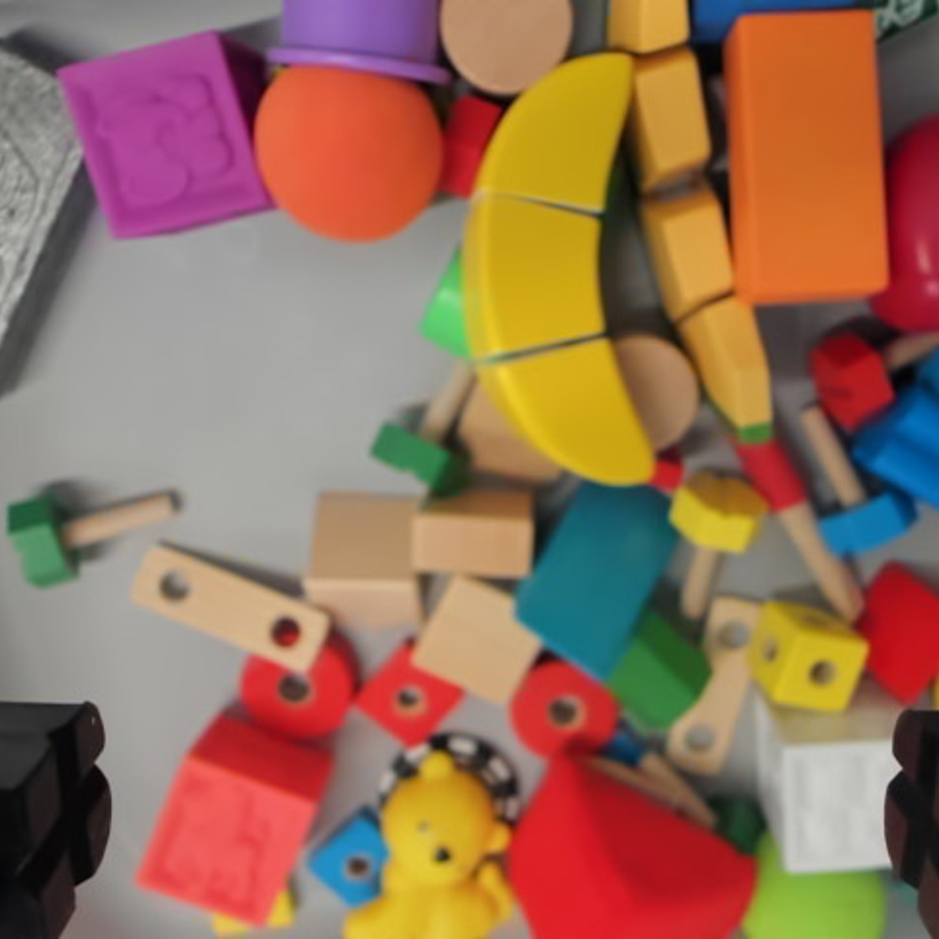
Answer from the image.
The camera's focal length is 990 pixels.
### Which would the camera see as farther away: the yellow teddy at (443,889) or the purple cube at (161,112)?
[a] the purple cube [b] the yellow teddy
b

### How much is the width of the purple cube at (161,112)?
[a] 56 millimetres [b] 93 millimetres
a

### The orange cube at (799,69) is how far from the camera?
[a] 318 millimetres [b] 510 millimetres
a

